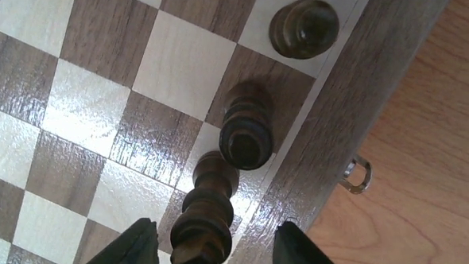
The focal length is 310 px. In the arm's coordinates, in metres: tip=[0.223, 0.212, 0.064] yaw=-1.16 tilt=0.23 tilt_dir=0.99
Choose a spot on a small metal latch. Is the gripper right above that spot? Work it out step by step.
Small metal latch: pixel (356, 189)
Going straight down, the gripper lands at: (228, 194)
Error right in the picture ≈ 0.050 m
Error up in the picture ≈ 0.003 m
Picture right, in the arm's axes = (cos(yaw), sin(yaw)) = (cos(-1.16), sin(-1.16)) = (0.399, -0.917)
Picture up, in the arm's axes = (-sin(yaw), cos(yaw)) = (0.917, 0.399)
Move = error right × picture right + error up × picture up = 0.050 × (0.399, -0.917) + 0.003 × (0.917, 0.399) = (0.023, -0.045) m
Goal = tip + move = (0.223, 0.212) + (0.023, -0.045) = (0.246, 0.167) m
Distance to move = √(0.023² + (-0.045)²) = 0.051 m
Lined up (within 0.02 m)? 0.051 ≥ 0.02, so no
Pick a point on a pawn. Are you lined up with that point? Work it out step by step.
Pawn: pixel (304, 28)
Going straight down, the gripper lands at: (228, 194)
Error right in the picture ≈ 0.020 m
Error up in the picture ≈ 0.061 m
Picture right, in the arm's axes = (cos(yaw), sin(yaw)) = (cos(-1.16), sin(-1.16)) = (0.399, -0.917)
Picture up, in the arm's axes = (-sin(yaw), cos(yaw)) = (0.917, 0.399)
Move = error right × picture right + error up × picture up = 0.020 × (0.399, -0.917) + 0.061 × (0.917, 0.399) = (0.064, 0.006) m
Goal = tip + move = (0.223, 0.212) + (0.064, 0.006) = (0.287, 0.218) m
Distance to move = √(0.064² + 0.006²) = 0.064 m
Lined up (within 0.02 m)? 0.064 ≥ 0.02, so no
